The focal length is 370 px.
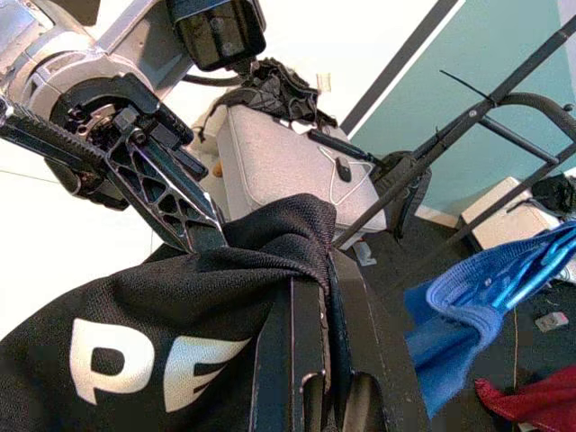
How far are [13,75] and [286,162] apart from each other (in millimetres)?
879

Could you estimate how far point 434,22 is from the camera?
1.112 meters

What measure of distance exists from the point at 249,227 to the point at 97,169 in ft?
0.252

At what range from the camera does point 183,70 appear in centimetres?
20.0

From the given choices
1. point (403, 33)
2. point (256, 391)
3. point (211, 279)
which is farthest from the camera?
point (403, 33)

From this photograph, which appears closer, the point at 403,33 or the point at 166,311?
the point at 166,311

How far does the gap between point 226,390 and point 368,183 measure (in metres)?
1.105

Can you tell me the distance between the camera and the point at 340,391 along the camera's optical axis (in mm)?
67

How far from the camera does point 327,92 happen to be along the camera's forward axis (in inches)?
48.09

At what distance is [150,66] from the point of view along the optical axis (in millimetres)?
186

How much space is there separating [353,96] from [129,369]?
125.3cm

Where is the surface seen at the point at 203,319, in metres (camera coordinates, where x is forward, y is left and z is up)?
(0.096, 0.023, -0.029)

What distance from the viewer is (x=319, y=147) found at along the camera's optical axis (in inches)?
44.70

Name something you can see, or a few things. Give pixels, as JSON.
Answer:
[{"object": "blue hanger", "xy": [505, 292]}]

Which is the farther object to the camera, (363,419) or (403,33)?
(403,33)

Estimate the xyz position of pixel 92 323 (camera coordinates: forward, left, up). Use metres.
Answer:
(0.113, 0.063, -0.036)

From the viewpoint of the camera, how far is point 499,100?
59.7 cm

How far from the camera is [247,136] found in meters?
1.011
